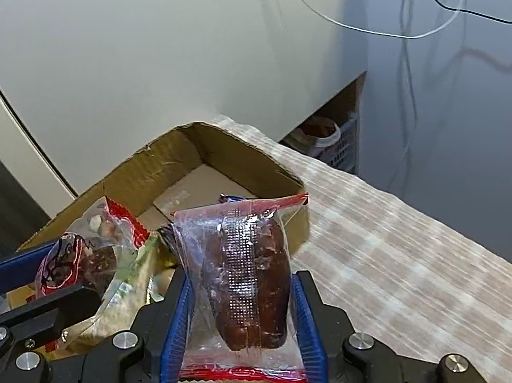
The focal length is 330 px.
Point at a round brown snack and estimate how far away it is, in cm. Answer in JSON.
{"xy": [246, 264], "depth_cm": 10.8}
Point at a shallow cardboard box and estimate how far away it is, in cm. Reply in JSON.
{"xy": [146, 175], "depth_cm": 34.4}
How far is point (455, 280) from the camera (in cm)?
22.3
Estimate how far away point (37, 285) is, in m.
0.14
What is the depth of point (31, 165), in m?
0.30
